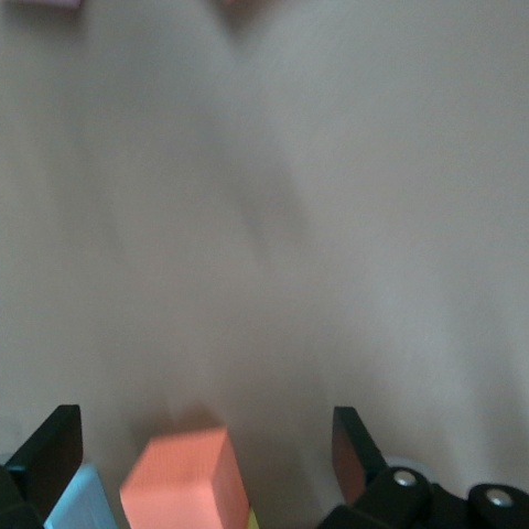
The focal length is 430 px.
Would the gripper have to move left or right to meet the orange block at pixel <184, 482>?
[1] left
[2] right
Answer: 1
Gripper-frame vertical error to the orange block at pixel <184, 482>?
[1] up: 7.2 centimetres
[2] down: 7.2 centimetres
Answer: 2
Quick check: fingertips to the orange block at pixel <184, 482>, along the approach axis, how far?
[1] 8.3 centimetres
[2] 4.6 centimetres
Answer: 1
